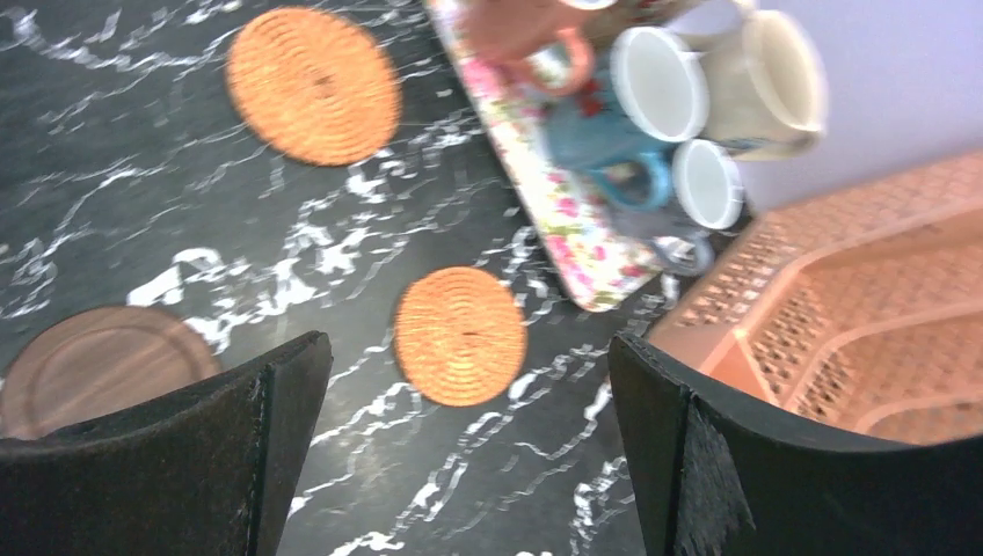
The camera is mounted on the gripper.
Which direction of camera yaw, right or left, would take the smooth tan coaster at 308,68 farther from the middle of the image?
right
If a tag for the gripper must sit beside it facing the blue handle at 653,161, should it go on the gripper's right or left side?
right
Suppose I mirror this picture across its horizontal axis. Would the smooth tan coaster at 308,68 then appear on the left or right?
left
